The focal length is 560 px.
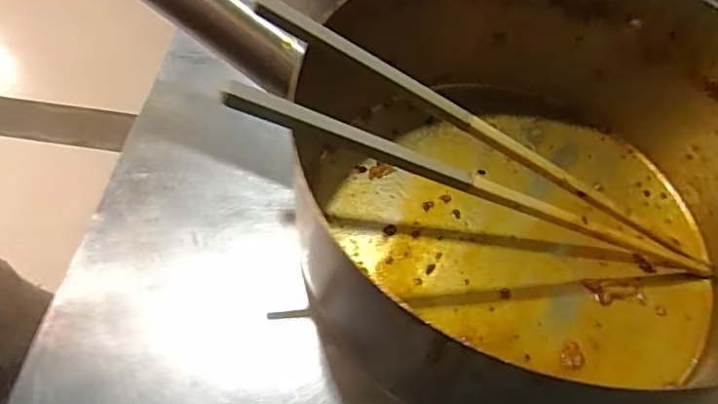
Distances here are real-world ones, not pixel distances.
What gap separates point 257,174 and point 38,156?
1.30 m

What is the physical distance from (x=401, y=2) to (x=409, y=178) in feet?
0.29

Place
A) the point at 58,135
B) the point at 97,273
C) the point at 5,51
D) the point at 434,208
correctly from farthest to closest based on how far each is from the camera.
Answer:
the point at 5,51 → the point at 58,135 → the point at 434,208 → the point at 97,273

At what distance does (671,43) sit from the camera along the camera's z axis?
273 millimetres

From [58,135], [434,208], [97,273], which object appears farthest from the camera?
[58,135]

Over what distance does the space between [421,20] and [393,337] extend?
15.8cm

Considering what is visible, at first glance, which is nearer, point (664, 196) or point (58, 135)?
point (664, 196)

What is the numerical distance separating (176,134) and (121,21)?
89.86 inches

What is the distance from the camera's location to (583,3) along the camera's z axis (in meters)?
0.28

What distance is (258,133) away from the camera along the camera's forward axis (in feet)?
1.02

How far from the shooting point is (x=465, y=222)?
0.939 ft

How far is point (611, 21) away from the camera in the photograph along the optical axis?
0.930ft

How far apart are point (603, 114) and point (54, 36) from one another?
8.204ft

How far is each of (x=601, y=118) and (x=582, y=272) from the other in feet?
0.32

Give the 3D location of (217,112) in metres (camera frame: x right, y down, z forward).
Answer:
(-0.083, -0.052, 0.320)

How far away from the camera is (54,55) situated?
90.68 inches

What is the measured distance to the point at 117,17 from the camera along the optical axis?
226.5cm

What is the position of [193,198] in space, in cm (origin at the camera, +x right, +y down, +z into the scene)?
(-8.6, -0.2, 28.5)

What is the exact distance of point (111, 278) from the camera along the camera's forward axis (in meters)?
0.26

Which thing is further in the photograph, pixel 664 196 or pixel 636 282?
pixel 664 196

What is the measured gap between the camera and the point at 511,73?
0.33 m

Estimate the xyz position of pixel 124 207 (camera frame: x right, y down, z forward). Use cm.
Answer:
(-12.0, 0.3, 27.7)

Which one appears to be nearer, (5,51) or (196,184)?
(196,184)
